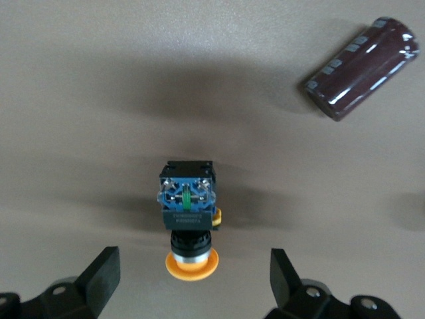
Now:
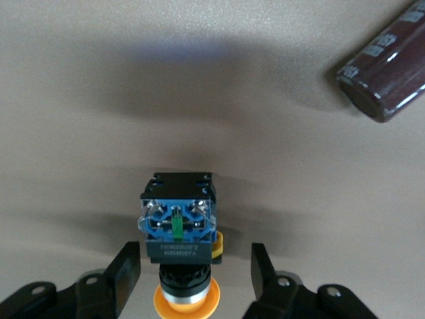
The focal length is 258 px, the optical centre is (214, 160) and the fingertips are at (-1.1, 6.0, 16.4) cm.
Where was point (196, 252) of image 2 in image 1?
[200, 220]
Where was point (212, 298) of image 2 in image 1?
[212, 261]
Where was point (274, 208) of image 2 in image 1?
[262, 190]
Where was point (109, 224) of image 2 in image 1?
[127, 203]
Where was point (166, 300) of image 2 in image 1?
[175, 261]
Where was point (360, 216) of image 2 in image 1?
[332, 197]
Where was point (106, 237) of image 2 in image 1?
[124, 215]
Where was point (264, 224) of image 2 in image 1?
[255, 203]
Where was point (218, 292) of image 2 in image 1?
[217, 257]
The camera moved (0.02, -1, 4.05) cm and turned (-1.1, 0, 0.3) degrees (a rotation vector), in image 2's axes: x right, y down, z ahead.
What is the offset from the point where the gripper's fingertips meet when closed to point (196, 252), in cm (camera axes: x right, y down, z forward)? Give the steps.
In image 1: (200, 220)
Lens distortion: small
Corrected for the turn = (200, 220) rotated by (1.1, 0, -0.3) degrees = (200, 215)
Shift in y = 215 - 252 = -37 px
Pixels from centre = 215 - 160 = 55 px
Depth = (focal length × move down - pixels from centre × move ahead) / shift = (258 × (-1) - 55 × 4.05) / (-37) = (-258 - 222.75) / (-37) = -480.75 / (-37) = 13.0 cm
Right of the camera = (x - centre x) × depth / focal length = (196 - 214) × 13.0 / 258 = -0.9 cm
Down from the camera = (y - centre y) × depth / focal length = (252 - 160) × 13.0 / 258 = 4.6 cm
From the fingertips = (right, down, depth) - fingertips = (-0.9, 4.6, 13.0) - (-1.1, 6.0, 16.4) = (0.2, -1.4, -3.4) cm
Between the fingers? maybe
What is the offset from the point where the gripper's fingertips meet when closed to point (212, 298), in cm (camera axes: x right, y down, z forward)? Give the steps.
In image 1: (212, 261)
Lens distortion: small
Corrected for the turn = (212, 261) rotated by (1.1, 0, -0.3) degrees = (213, 255)
Shift in y = 255 - 298 = -43 px
Pixels from centre = 255 - 160 = 95 px
Depth = (focal length × move down - pixels from centre × move ahead) / shift = (258 × (-1) - 95 × 4.05) / (-43) = (-258 - 384.75) / (-43) = -642.75 / (-43) = 14.9 cm
Right of the camera = (x - centre x) × depth / focal length = (212 - 214) × 14.9 / 258 = -0.1 cm
Down from the camera = (y - centre y) × depth / focal length = (298 - 160) × 14.9 / 258 = 8.0 cm
From the fingertips = (right, down, depth) - fingertips = (-0.1, 8.0, 14.9) - (-1.1, 6.0, 16.4) = (1.0, 2.0, -1.5) cm
Between the fingers? no
